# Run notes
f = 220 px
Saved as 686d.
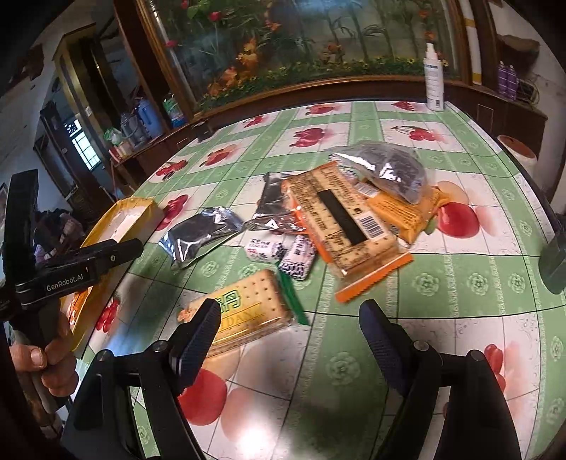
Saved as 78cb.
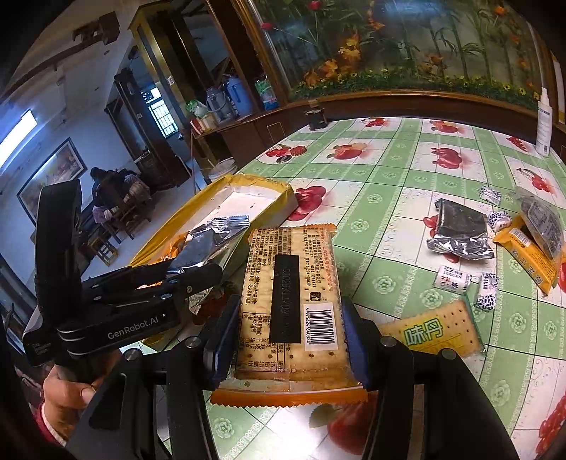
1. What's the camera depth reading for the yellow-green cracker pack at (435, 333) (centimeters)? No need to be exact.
about 12 centimetres
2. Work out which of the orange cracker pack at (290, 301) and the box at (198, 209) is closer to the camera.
the orange cracker pack
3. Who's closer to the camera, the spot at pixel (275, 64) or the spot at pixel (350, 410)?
the spot at pixel (350, 410)
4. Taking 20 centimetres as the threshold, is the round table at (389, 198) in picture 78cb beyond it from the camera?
yes
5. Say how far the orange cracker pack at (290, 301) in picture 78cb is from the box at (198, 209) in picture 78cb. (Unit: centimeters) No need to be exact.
about 35 centimetres
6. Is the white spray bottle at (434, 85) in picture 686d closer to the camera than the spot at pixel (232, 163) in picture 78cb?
yes
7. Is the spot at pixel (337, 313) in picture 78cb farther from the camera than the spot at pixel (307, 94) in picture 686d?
no
